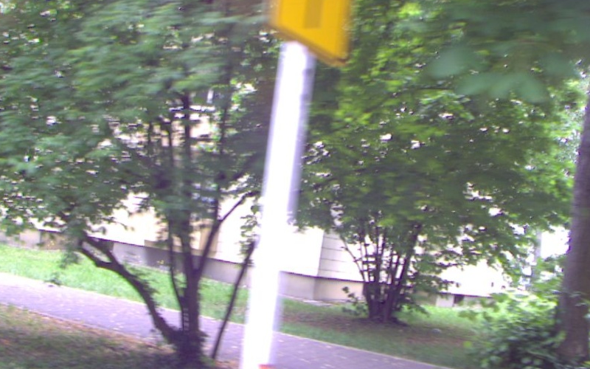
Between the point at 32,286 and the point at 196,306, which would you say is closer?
the point at 196,306

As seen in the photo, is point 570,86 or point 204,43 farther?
point 570,86

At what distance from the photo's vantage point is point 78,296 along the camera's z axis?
11970mm

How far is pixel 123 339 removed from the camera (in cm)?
831

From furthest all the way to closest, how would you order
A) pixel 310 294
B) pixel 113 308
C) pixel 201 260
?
pixel 310 294 → pixel 113 308 → pixel 201 260

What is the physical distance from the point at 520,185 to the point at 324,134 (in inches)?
108

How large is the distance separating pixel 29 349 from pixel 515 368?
651 cm

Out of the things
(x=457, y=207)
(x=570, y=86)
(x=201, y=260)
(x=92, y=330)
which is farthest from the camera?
(x=92, y=330)

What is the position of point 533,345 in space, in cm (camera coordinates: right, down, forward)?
(323, 212, 993)

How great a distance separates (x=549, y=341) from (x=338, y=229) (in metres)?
5.78

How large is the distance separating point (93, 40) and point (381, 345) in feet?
27.4

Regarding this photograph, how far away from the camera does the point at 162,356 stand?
709cm

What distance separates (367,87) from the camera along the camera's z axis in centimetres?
372

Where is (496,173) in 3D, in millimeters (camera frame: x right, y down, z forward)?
(1192, -56, 4442)

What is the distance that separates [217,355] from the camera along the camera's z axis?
7.26 m

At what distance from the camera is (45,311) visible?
9760 millimetres

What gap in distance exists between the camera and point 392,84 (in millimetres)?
3799

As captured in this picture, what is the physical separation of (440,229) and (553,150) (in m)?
0.86

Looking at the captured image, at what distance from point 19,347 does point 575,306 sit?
7.27m

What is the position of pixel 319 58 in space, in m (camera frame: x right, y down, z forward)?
(0.08, -0.39, 2.43)

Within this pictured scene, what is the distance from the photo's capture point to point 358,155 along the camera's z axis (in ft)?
19.7

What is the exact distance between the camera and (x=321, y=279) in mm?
18110

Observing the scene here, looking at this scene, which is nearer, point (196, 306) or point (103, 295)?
point (196, 306)
